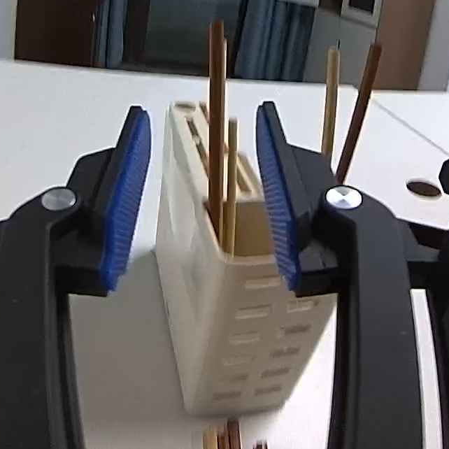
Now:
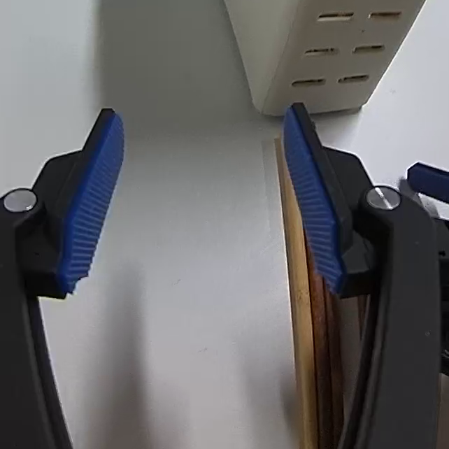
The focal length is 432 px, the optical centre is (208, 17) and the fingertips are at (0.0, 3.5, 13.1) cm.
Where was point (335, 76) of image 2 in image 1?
[250, 390]
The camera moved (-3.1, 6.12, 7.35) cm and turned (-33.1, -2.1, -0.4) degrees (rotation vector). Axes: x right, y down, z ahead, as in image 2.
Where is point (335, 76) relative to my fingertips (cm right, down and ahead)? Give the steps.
Same point in image 1: (250, 390)
Lens distortion: large, but it has little effect on this depth
Corrected for the turn = (250, 390) rotated by (33.1, 2.1, 0.4) degrees = (253, 76)
Disparity in x = 253 − 335 = -82 px
Pixels from centre = 253 − 208 = 45 px
Depth = (focal length × move right − pixels from centre × move ahead) / disparity = (432 × (-3.1) − 45 × 7.35) / (-82) = (-1339.2 − 330.75) / (-82) = -1669.95 / (-82) = 20.4 cm
Right of the camera ≈ 6.2 cm
Down from the camera ≈ 2.9 cm
From the fingertips = (right, down, depth) − fingertips = (6.2, 2.9, 20.4) − (0.0, 3.5, 13.1) = (6.2, -0.6, 7.3) cm
Between the fingers? no
